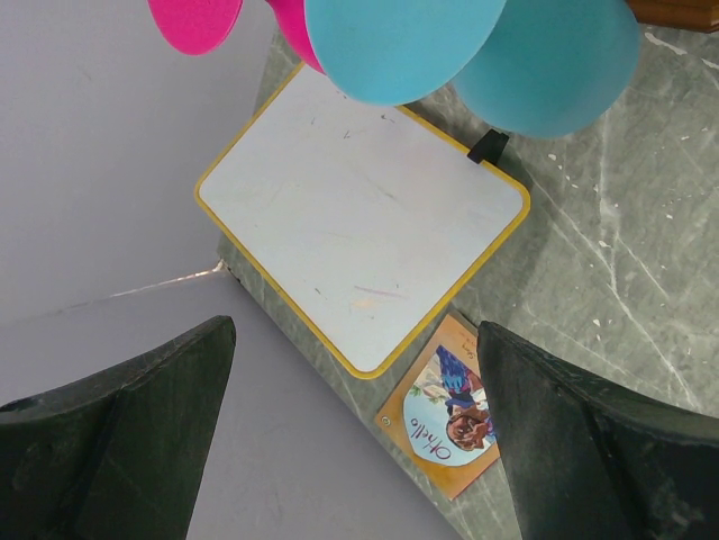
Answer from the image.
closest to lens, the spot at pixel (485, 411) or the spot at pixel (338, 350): spot at pixel (338, 350)
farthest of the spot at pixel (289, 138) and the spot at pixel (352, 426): spot at pixel (352, 426)
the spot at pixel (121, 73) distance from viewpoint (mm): 462
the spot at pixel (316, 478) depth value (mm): 543
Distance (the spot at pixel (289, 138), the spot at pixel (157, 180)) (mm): 224
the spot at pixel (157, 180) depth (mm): 575
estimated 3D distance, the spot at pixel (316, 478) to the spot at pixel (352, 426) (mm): 97
